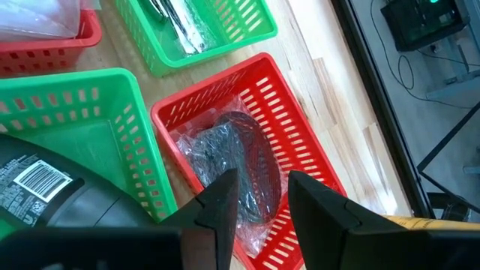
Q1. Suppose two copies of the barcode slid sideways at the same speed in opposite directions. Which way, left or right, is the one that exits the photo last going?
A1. right

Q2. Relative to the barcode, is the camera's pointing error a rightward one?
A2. yes

